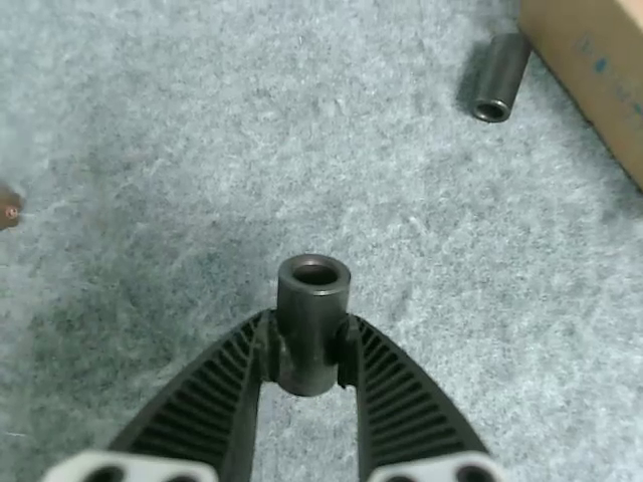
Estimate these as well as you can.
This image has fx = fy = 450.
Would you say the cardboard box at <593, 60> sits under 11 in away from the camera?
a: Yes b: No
a
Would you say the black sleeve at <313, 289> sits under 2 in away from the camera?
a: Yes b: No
b
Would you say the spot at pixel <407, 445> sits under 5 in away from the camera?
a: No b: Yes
b
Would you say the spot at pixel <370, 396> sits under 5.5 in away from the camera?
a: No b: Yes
b
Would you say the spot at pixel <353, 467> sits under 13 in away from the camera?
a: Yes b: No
a
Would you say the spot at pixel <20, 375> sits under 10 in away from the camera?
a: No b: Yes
b
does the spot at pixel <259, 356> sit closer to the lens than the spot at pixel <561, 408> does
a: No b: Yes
b
